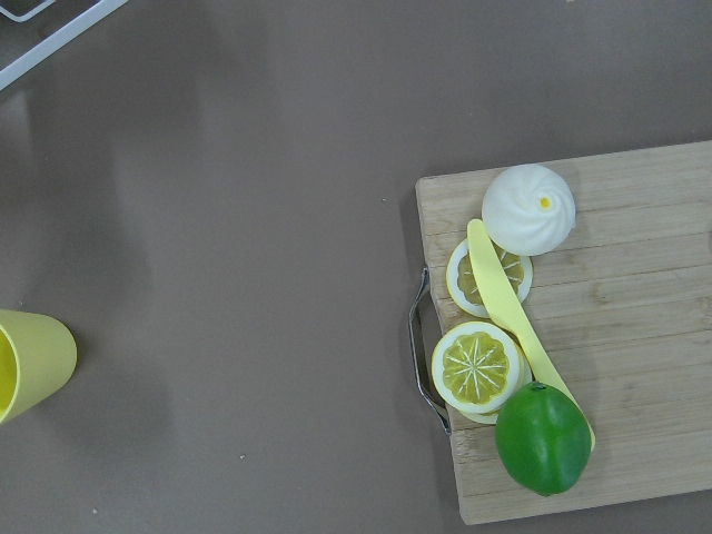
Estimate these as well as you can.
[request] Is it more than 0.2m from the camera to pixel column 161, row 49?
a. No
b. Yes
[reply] b
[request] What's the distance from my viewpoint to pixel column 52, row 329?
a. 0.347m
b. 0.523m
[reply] a
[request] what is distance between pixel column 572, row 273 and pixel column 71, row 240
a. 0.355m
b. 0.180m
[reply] a
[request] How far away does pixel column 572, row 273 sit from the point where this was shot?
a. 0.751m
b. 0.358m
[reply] b
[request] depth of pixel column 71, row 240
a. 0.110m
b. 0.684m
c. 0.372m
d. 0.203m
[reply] c
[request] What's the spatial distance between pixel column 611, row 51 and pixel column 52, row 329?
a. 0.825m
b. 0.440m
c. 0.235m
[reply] b
